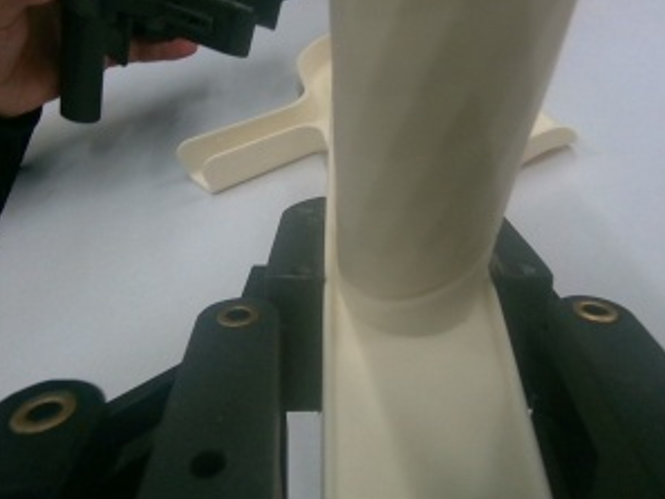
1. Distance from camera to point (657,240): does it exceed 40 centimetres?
No
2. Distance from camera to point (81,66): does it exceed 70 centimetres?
No
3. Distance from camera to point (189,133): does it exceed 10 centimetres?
Yes
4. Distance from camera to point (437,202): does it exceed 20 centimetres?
No
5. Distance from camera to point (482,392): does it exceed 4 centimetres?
Yes
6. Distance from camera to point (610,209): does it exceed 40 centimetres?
No
